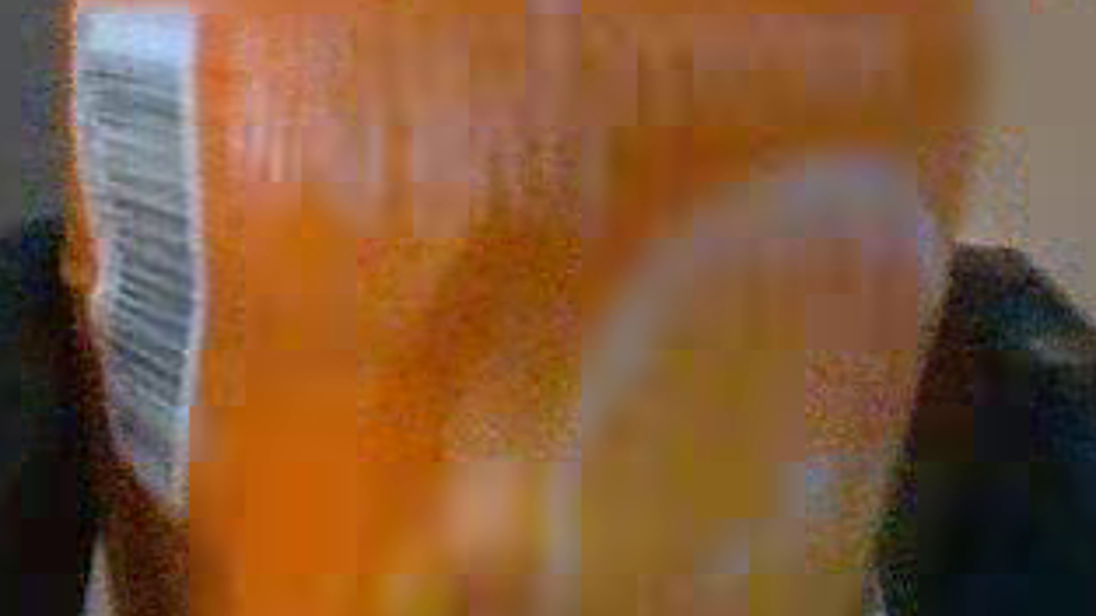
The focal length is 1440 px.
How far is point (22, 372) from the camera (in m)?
0.078
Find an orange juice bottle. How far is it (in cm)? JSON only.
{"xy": [523, 75], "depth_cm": 6.4}
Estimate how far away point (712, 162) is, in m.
0.066
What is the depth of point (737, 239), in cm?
6.8
